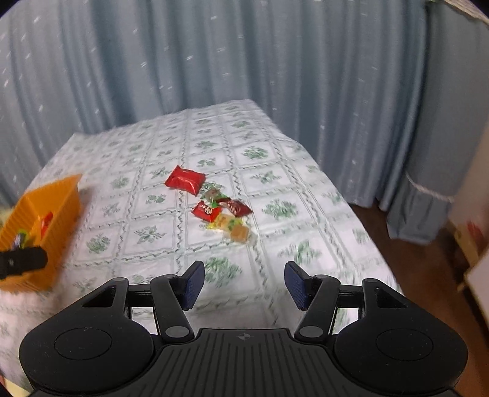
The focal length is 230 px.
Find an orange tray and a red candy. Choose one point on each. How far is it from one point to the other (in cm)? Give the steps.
Orange tray: at (58, 197), depth ≈ 38.9 cm
Red candy: at (189, 181), depth ≈ 39.1 cm
Gap across the image ≈ 32.4 cm
Depth gap = 39.1 - 38.9 = 0.2 cm
Straight-line distance = √(gap across the image² + depth gap²) = √(32.4² + 0.2²) = 32.4 cm
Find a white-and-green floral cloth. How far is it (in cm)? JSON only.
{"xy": [138, 231], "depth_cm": 34.0}
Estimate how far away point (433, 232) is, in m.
1.044
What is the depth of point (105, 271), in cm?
28.3
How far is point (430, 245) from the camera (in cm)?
111.1
